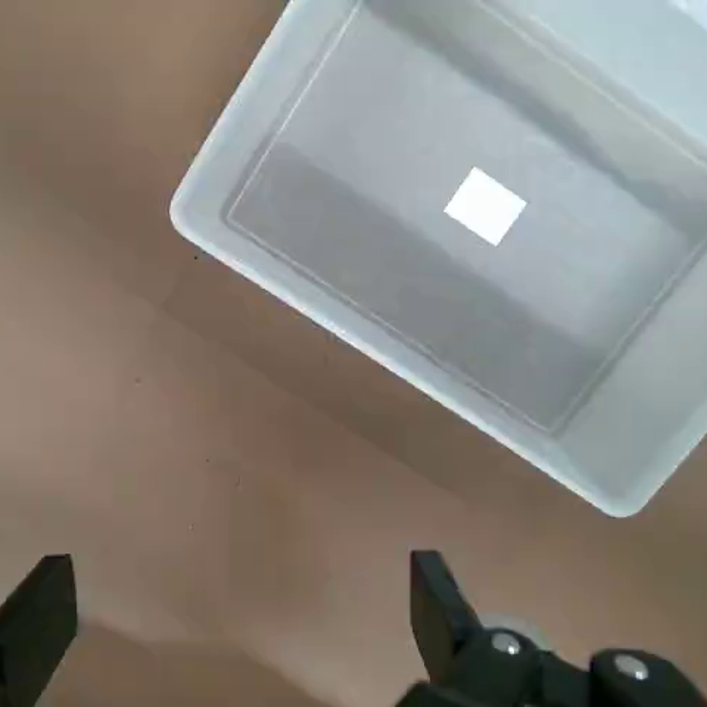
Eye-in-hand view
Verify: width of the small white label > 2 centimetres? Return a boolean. True
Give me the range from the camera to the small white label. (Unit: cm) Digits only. 39.1
